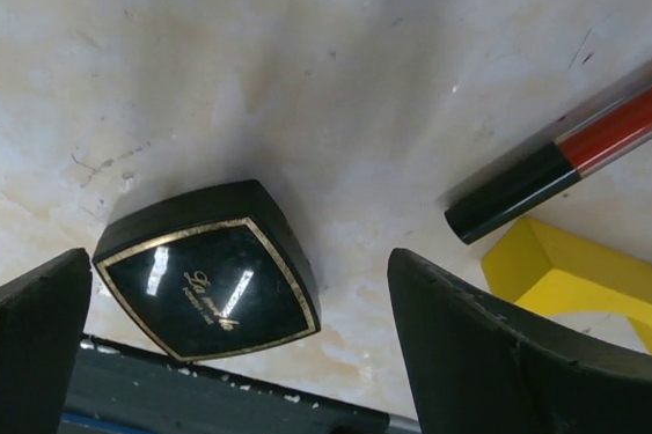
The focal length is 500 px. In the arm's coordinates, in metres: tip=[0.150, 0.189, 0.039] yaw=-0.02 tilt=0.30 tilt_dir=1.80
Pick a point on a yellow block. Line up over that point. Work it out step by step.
Yellow block: at (554, 272)
Going straight down, the gripper lands at: (242, 235)
Error right in the image ~ 0.094 m
Error up in the image ~ -0.004 m
Image right, in the arm's axes = (cos(yaw), sin(yaw)) = (cos(-0.02), sin(-0.02)) = (1.000, -0.020)
Image up, in the arm's axes = (-sin(yaw), cos(yaw)) = (0.020, 1.000)
Move = error right * image right + error up * image up = 0.094 * (1.000, -0.020) + (-0.004) * (0.020, 1.000) = (0.094, -0.006) m
New position = tip + move = (0.150, 0.189) + (0.094, -0.006) = (0.244, 0.183) m
Distance to move = sqrt(0.094**2 + (-0.006)**2) = 0.094 m
Lined up already (within 0.02 m)? 0.094 >= 0.02, so no
